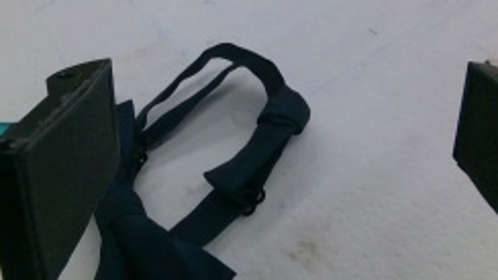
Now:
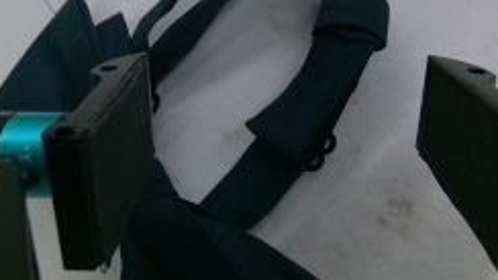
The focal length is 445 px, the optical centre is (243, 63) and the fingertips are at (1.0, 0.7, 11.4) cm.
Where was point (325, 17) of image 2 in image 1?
[264, 110]
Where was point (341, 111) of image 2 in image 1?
[269, 173]
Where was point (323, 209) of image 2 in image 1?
[252, 245]
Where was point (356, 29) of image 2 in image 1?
[282, 117]
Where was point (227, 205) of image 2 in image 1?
[185, 234]
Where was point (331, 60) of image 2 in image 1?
[264, 137]
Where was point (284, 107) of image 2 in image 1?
[231, 166]
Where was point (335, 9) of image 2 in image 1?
[271, 105]
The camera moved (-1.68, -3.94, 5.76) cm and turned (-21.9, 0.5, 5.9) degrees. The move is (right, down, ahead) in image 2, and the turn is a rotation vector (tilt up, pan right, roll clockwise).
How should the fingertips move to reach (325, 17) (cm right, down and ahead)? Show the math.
In image 1: (264, 110)
Lens distortion: small
Without the rotation = (264, 110) rotated by (21.9, -0.5, -5.9) degrees = (257, -66)
Parallax in y = -66 - 17 = -83 px
Pixels from centre = -66 - 63 = -129 px
Depth = (focal length * move down - pixels from centre * move ahead) / parallax = (445 * (-3.94) - (-129) * 5.76) / (-83) = (-1753.3 - (-743.04)) / (-83) = -1010.26 / (-83) = 12.2 cm
Right of the camera = (x - centre x) * depth / focal length = (325 - 243) * 12.2 / 445 = 2.2 cm
Down from the camera = (y - centre y) * depth / focal length = (17 - 63) * 12.2 / 445 = -1.3 cm
Offset = (right, down, depth) - fingertips = (2.2, -1.3, 12.2) - (1.0, 0.7, 11.4) = (1.2, -2.0, 0.8) cm
Between the fingers? maybe
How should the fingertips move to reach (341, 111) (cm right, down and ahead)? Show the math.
In image 1: (269, 173)
Lens distortion: small
Without the rotation = (269, 173) rotated by (21.9, -0.5, -5.9) degrees = (267, -2)
Parallax in y = -2 - 111 = -113 px
Pixels from centre = -2 - 63 = -65 px
Depth = (focal length * move down - pixels from centre * move ahead) / parallax = (445 * (-3.94) - (-65) * 5.76) / (-113) = (-1753.3 - (-374.4)) / (-113) = -1378.9 / (-113) = 12.2 cm
Right of the camera = (x - centre x) * depth / focal length = (341 - 243) * 12.2 / 445 = 2.7 cm
Down from the camera = (y - centre y) * depth / focal length = (111 - 63) * 12.2 / 445 = 1.3 cm
Offset = (right, down, depth) - fingertips = (2.7, 1.3, 12.2) - (1.0, 0.7, 11.4) = (1.7, 0.6, 0.8) cm
Between the fingers? maybe
